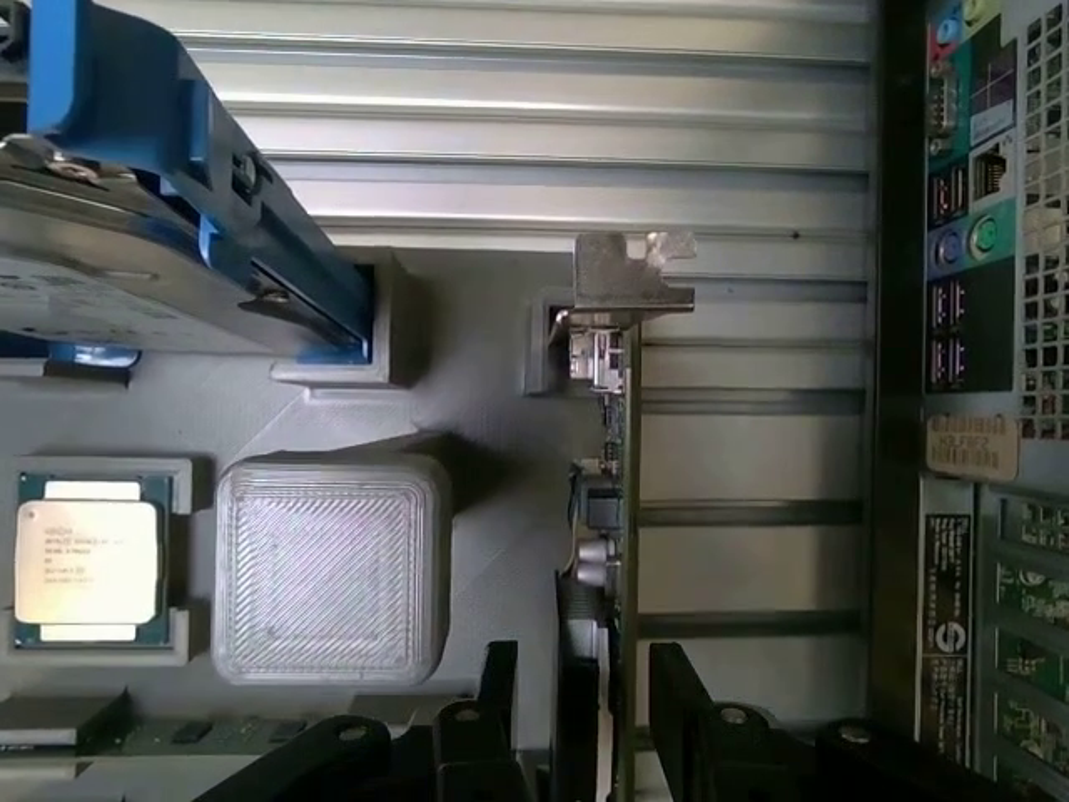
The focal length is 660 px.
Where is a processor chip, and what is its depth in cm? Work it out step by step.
Location: (87, 555)
Edges: (86, 502), (86, 624)
Size in pixels = 624 - 502 = 122 px
True size ≈ 3.7 cm
Depth = focal length · true size / size in pixels = 660 · 3.7 / 122 = 20.0 cm
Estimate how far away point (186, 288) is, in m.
0.12
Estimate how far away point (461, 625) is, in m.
0.22
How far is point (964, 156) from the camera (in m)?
0.20
